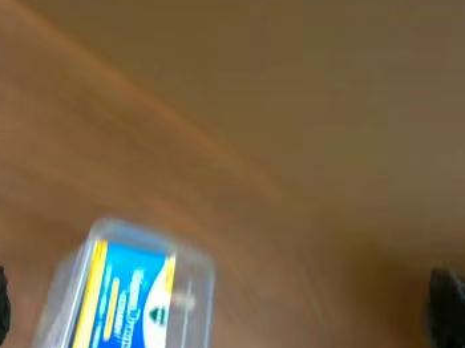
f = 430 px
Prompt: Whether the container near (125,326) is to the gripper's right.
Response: No.

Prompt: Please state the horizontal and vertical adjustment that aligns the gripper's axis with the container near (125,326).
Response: Go 0.077m left and 0.226m down.

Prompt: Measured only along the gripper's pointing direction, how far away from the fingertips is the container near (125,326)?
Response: The container near (125,326) is 0.182m ahead.

